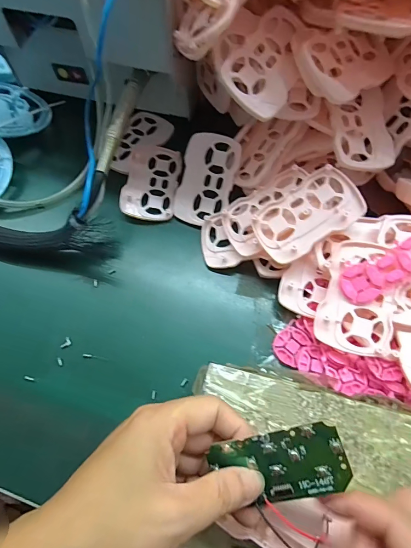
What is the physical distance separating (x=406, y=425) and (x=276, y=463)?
0.121 meters

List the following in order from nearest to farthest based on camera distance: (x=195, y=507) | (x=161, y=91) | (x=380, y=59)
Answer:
1. (x=195, y=507)
2. (x=380, y=59)
3. (x=161, y=91)

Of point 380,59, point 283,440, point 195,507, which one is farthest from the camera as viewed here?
point 380,59

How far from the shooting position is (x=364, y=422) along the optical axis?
246 millimetres

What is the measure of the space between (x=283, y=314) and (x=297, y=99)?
0.185 metres

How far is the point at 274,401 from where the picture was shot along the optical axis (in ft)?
0.829

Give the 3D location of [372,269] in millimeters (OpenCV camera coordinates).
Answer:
(131, -4, 268)

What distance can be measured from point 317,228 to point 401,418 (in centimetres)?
15.6

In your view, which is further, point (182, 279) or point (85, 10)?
point (182, 279)

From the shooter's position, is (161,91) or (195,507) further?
(161,91)

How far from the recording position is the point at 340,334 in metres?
0.269

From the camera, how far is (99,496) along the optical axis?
154 mm

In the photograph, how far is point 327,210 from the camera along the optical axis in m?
0.288

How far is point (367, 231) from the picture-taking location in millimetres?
298

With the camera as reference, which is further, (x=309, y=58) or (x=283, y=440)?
(x=309, y=58)

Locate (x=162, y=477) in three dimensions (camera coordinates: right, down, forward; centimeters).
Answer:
(-2.1, 9.9, 16.7)

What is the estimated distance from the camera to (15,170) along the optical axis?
36.8 centimetres

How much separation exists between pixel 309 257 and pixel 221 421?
0.167 metres

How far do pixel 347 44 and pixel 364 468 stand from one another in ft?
1.049

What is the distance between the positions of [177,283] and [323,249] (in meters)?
0.135

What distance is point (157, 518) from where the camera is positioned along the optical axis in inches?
5.92

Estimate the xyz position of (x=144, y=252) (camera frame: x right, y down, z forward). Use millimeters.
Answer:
(-59, -21, 334)

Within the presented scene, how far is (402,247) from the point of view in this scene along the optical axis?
26.4 cm
